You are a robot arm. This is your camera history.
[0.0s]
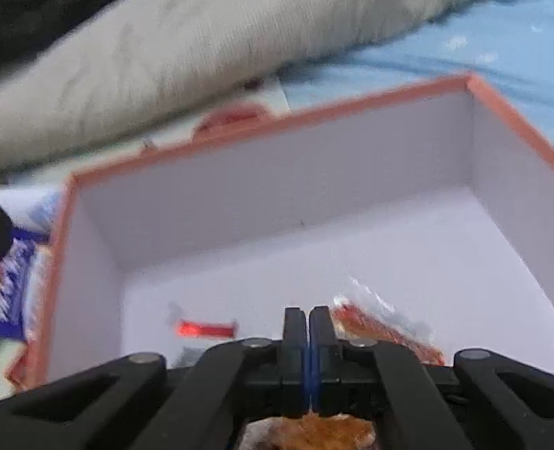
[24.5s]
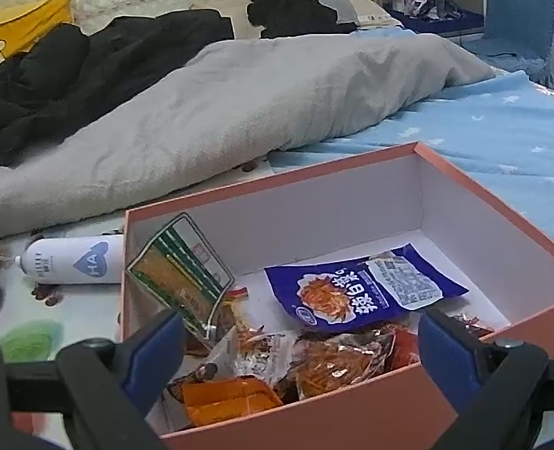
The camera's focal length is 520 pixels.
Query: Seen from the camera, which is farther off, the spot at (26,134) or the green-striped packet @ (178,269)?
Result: The spot at (26,134).
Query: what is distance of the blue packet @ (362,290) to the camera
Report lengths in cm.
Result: 49.6 centimeters.
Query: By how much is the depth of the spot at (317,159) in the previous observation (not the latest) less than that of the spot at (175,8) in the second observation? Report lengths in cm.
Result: 148.4 centimeters.
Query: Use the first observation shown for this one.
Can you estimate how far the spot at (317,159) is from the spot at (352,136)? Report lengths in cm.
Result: 3.4 centimeters.
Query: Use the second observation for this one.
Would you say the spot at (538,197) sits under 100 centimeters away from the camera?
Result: Yes.
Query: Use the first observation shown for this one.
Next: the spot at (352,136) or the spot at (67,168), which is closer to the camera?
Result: The spot at (352,136).
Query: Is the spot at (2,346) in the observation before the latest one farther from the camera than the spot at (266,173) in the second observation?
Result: No.
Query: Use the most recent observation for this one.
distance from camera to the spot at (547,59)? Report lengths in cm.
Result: 158.0 centimeters.
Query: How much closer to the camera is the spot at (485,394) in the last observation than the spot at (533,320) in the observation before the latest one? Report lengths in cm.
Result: 26.8 centimeters.
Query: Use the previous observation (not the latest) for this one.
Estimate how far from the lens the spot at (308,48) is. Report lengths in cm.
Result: 61.5 centimeters.
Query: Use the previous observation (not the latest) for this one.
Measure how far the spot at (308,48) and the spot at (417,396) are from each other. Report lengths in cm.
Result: 59.3 centimeters.
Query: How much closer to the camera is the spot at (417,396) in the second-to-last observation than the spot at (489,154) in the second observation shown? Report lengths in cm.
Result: 67.2 centimeters.
